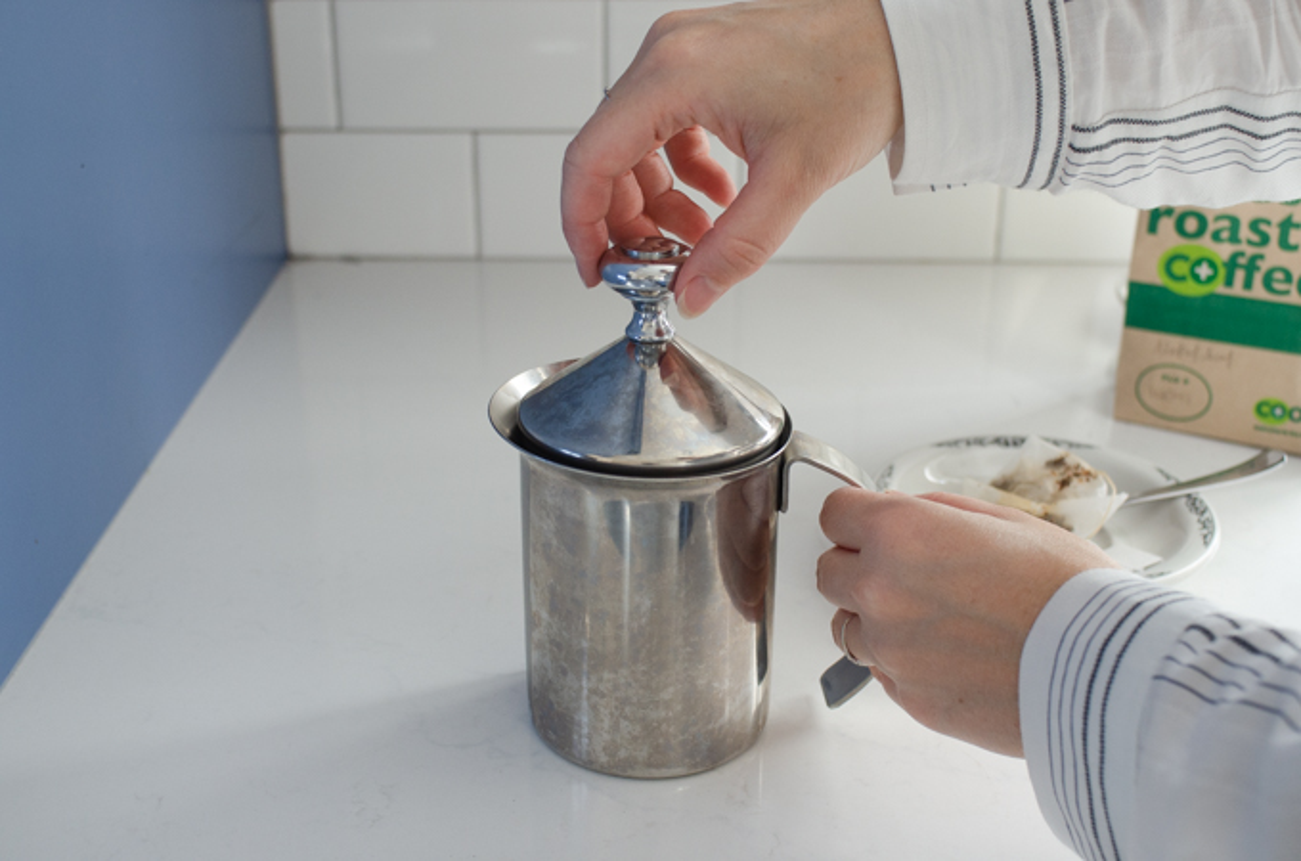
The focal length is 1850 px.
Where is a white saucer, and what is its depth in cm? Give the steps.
Position in the image: (1125, 529)
Edge pixels: (900, 456), (1217, 536)
Apparent size = sqrt((1217 - 900)^2 + (536 - 456)^2) = 327 px
Actual size ≈ 14.8 cm
Depth = focal length * actual size / apparent size = 1850 * 14.8 / 327 = 83.7 cm
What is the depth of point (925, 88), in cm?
66.2
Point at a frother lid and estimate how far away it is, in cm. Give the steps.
Position in the image: (651, 389)
Edge pixels: (594, 353), (756, 456)
Apparent size = sqrt((756 - 594)^2 + (456 - 353)^2) = 192 px
Actual size ≈ 6.4 cm
Depth = focal length * actual size / apparent size = 1850 * 6.4 / 192 = 61.7 cm
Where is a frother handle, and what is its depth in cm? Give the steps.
Position in the image: (856, 477)
Edge pixels: (817, 439), (846, 701)
Apparent size = sqrt((846 - 817)^2 + (701 - 439)^2) = 264 px
Actual size ≈ 9.2 cm
Depth = focal length * actual size / apparent size = 1850 * 9.2 / 264 = 64.5 cm
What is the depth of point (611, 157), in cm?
64.7
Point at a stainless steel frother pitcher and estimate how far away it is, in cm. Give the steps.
Position in the image: (651, 536)
Edge pixels: (651, 238), (651, 773)
Apparent size = 773 - 238 = 535 px
Actual size ≈ 18.3 cm
Depth = focal length * actual size / apparent size = 1850 * 18.3 / 535 = 63.3 cm
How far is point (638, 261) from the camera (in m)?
0.619
